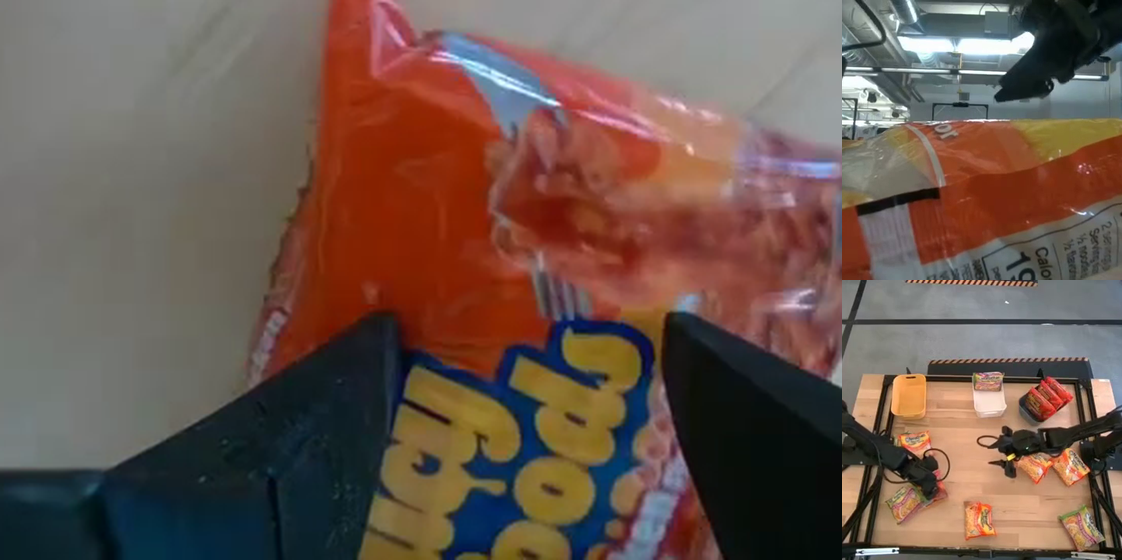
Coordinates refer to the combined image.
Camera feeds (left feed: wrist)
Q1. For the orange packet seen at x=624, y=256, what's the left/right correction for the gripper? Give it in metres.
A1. 0.015 m to the right.

